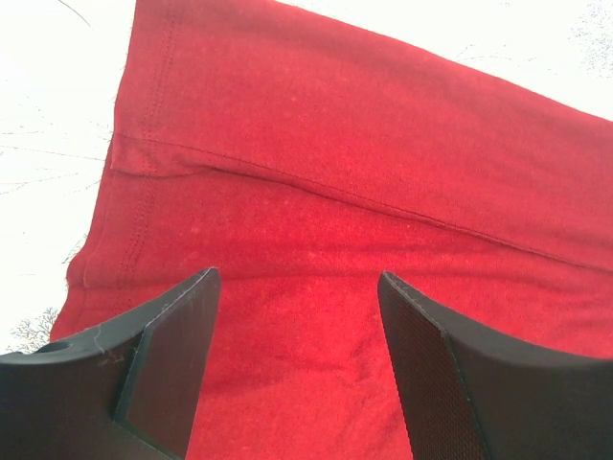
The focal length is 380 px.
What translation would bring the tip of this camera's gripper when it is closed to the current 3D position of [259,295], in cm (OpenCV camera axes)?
(-2.4, 2.1, 8.9)

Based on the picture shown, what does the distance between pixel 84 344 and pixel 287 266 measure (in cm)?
16.8

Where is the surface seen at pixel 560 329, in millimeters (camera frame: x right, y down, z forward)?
(201, 73, 284)

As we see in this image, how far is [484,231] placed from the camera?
0.260 m

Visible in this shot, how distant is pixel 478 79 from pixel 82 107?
0.252 metres

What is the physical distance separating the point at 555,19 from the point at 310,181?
0.720ft

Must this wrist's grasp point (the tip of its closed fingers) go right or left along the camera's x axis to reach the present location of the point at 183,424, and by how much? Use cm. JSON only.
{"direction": "left", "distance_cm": 3.2}

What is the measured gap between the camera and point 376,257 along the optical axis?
250 mm

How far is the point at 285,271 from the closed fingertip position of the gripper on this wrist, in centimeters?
9.1

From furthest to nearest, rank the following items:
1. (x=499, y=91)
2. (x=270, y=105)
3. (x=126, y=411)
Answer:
(x=499, y=91) → (x=270, y=105) → (x=126, y=411)

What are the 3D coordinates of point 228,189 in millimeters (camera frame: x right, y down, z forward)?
(-43, -27, 228)

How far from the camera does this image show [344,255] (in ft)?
0.805

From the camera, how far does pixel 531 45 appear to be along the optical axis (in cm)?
26.7

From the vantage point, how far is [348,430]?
10.17 inches

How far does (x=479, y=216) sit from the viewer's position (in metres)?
0.257

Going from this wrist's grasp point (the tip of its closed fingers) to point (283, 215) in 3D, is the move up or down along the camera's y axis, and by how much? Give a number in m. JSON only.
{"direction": "up", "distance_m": 0.030}

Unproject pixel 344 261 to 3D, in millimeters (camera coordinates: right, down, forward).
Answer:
(30, 18, 246)

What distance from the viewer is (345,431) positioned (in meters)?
0.258

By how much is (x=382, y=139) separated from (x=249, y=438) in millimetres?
213

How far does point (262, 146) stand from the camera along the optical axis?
0.741ft

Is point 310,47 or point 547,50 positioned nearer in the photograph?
point 310,47

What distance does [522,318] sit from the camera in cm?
27.6

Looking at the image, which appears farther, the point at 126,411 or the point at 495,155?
the point at 495,155

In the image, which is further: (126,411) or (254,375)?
(254,375)

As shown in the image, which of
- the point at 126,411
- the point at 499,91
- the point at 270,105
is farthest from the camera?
the point at 499,91

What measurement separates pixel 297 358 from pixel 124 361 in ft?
0.610

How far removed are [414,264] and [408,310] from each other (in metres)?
0.156
